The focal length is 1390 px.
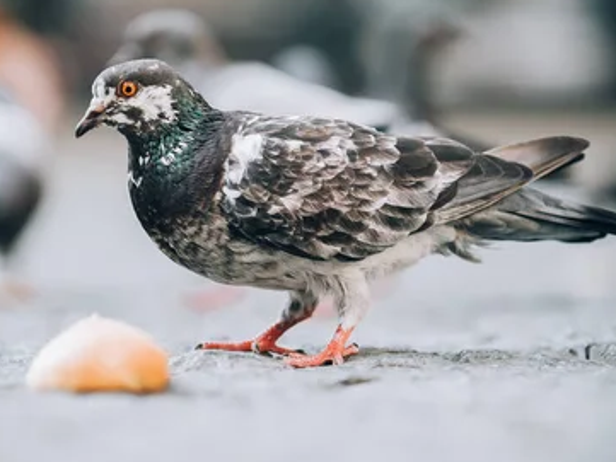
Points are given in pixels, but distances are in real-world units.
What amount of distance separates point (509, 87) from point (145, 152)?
12596 millimetres

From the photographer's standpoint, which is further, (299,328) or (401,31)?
(401,31)

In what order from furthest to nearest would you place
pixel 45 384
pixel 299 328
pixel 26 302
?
1. pixel 26 302
2. pixel 299 328
3. pixel 45 384

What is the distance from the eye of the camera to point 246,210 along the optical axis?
3834 mm

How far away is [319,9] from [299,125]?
12.7 metres

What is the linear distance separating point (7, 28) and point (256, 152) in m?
11.0

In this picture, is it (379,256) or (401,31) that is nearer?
(379,256)

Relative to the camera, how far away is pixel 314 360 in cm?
401

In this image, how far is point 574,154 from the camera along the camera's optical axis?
4209 mm

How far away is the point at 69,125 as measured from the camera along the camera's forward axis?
15.2 m

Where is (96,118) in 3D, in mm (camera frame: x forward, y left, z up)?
(3838, 589, 313)

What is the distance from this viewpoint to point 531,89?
1612 cm

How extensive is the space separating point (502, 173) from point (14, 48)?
6.53m

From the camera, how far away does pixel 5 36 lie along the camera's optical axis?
1225cm

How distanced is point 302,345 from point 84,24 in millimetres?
12190

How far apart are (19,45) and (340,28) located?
6.10 m

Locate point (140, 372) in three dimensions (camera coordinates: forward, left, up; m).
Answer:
(3.65, 0.44, -0.37)

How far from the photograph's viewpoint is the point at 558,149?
4.21 m

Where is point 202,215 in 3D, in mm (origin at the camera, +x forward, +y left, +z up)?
(3854, 295, 43)

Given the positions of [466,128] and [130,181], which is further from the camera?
[466,128]

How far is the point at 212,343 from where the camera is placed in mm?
4323

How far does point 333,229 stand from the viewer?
154 inches

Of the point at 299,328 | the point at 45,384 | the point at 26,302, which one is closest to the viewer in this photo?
the point at 45,384
